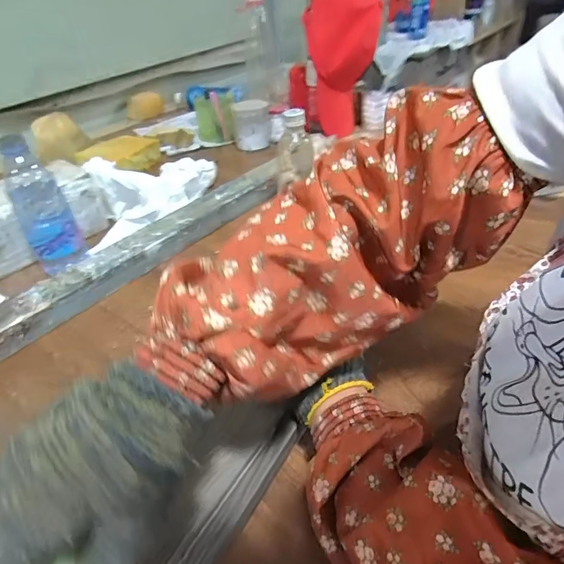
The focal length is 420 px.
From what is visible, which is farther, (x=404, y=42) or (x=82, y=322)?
(x=404, y=42)

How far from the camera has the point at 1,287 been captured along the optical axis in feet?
2.034

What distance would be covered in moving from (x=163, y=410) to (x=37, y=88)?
57.93 inches

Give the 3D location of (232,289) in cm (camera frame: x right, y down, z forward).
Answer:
(-2.9, 0.4, 24.8)

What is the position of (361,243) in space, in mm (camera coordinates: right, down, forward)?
(52, -25, 284)

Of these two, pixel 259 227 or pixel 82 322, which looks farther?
pixel 82 322

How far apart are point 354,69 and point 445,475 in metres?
0.883

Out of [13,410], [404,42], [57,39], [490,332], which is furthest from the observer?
[404,42]

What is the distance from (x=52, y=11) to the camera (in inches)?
44.74

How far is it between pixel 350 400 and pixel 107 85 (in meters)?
1.272

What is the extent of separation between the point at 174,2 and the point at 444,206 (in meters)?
1.278

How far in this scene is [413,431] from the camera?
0.267 meters

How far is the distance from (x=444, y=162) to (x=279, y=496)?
0.270m

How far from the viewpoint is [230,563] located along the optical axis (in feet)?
0.993

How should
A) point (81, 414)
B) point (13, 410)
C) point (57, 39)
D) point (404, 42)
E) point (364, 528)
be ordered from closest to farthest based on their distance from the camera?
point (81, 414), point (364, 528), point (13, 410), point (57, 39), point (404, 42)

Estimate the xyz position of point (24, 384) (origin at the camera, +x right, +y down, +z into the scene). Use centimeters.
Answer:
(-28.8, 11.5, 45.3)

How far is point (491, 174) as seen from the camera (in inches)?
9.34

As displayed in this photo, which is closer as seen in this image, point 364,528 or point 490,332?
point 364,528

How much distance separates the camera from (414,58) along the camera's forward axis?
67.00 inches

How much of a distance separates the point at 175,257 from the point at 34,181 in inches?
8.42

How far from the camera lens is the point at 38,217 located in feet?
1.818

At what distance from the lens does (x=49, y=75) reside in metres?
1.294

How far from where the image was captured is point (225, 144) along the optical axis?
41.07 inches
